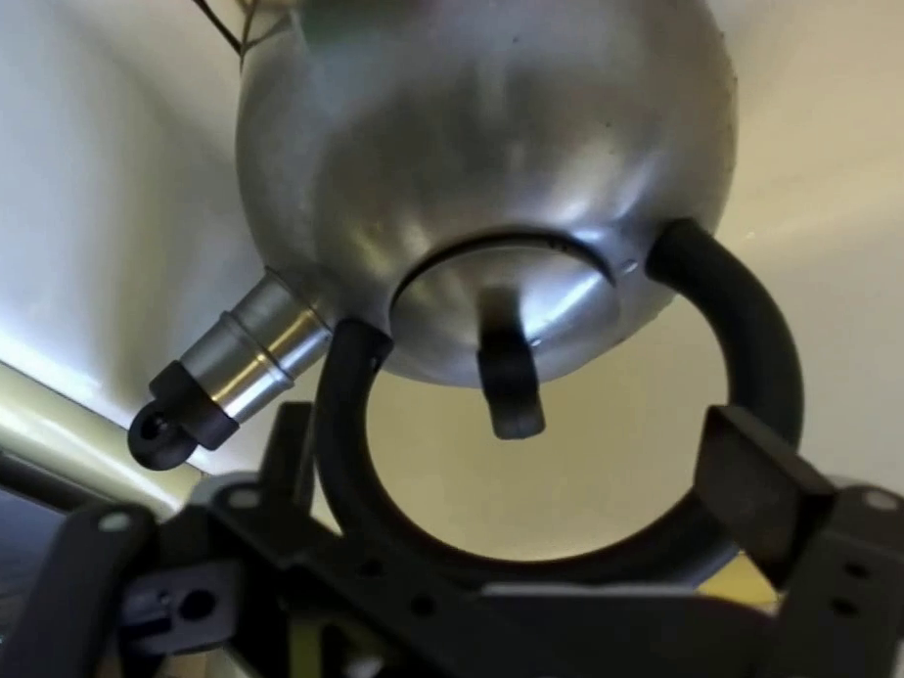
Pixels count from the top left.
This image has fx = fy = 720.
The real-world width of the black knob at (510, 392) is close to 1.7 centimetres.
The distance separating the arched black handle at (770, 342) and the black knob at (510, 392) is roughly 7.1 centimetres.
A ruler laid along the black knob at (510, 392) would read about 3.4 centimetres.
The black knob at (510, 392) is at a depth of 21.7 centimetres.
